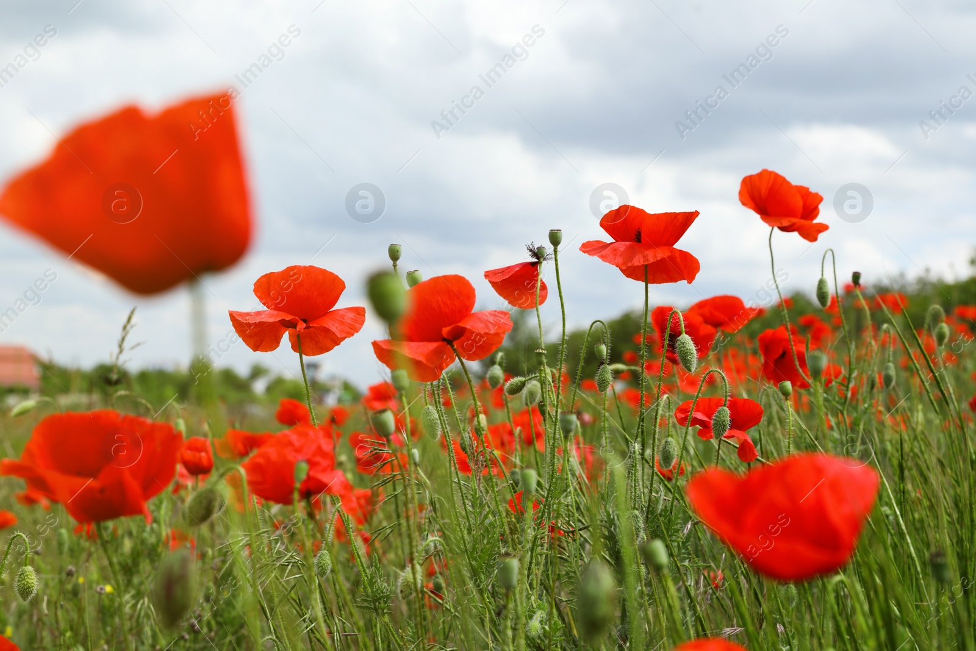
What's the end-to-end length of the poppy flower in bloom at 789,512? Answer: approx. 0.065 meters
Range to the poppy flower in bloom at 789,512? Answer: approx. 0.346 meters
